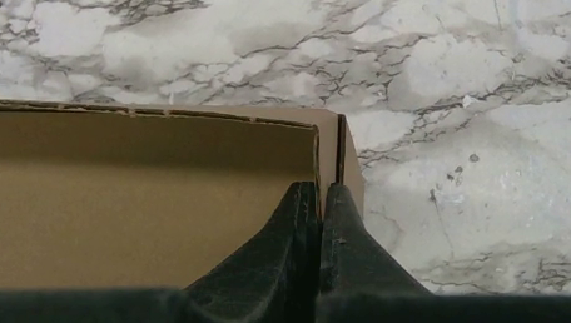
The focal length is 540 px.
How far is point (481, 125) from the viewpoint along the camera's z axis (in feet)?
1.09

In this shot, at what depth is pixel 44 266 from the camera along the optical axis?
21.3 centimetres

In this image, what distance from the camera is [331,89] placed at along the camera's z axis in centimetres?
35.4

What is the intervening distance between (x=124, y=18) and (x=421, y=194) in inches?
9.31

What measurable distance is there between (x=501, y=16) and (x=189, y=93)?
0.21 meters

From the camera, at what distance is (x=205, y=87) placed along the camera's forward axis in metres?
0.37

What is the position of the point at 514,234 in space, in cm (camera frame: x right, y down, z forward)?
(13.9, 4.5, 32.1)

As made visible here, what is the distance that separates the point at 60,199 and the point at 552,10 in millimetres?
307

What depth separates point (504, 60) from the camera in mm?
336

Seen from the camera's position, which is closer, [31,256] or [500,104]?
[31,256]

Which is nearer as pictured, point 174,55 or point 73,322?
point 73,322

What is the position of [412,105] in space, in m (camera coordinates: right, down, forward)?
(0.082, -0.036, 0.343)

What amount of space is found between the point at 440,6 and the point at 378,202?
13.6 centimetres

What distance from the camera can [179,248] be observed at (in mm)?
207

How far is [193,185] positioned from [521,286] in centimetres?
21.7

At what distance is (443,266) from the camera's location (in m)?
0.33

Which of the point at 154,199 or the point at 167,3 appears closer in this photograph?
the point at 154,199

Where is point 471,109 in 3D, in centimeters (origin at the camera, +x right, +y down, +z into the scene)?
(11.9, -3.3, 33.6)

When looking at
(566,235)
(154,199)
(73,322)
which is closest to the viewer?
(73,322)

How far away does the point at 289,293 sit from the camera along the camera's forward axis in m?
0.08

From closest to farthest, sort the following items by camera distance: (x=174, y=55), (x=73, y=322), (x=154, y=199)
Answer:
1. (x=73, y=322)
2. (x=154, y=199)
3. (x=174, y=55)

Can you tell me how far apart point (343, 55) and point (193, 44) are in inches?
4.06

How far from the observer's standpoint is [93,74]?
1.261 feet
